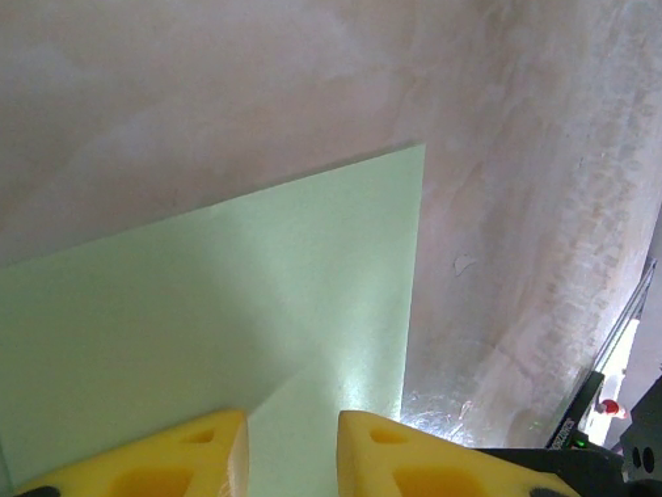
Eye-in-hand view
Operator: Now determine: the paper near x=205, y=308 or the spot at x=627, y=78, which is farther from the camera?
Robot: the spot at x=627, y=78
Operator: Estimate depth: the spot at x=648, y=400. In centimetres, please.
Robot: 15.1 centimetres
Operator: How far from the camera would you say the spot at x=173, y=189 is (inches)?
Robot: 2.8 inches
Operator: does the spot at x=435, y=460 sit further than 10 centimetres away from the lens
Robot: no
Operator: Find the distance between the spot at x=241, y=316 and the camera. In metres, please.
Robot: 0.088 metres
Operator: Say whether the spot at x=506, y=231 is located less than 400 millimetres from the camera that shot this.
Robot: yes
